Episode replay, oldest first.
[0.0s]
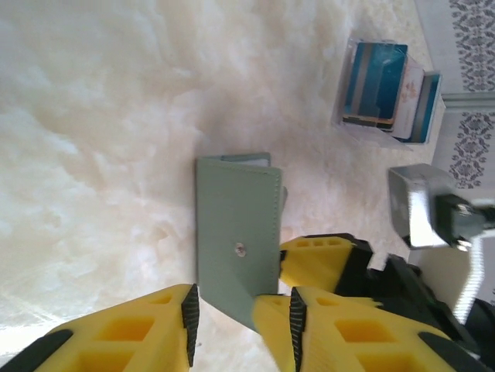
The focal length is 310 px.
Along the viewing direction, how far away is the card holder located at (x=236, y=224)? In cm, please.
19.4
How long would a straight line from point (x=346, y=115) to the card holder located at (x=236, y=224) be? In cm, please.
23.1
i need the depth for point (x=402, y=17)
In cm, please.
46.5
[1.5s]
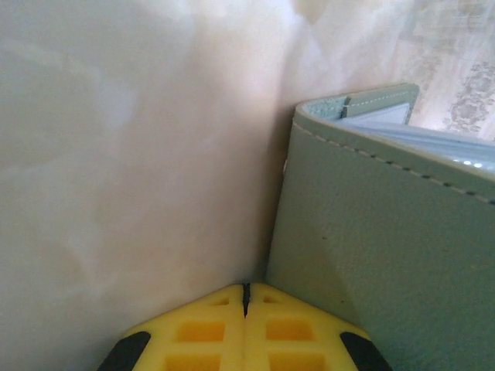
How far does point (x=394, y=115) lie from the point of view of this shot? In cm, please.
10.9
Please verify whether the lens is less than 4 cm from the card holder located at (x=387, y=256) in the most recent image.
no
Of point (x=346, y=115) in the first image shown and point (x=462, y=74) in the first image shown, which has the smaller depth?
point (x=346, y=115) in the first image shown
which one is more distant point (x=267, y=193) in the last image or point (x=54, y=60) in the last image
point (x=267, y=193) in the last image
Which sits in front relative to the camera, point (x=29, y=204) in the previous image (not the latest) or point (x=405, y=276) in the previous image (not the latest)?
point (x=29, y=204) in the previous image (not the latest)
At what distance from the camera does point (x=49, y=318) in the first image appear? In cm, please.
16.3
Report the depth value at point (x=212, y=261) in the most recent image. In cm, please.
7.6
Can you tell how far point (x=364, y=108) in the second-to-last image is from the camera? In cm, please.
34.4
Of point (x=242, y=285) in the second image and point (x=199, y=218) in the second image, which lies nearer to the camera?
point (x=199, y=218) in the second image
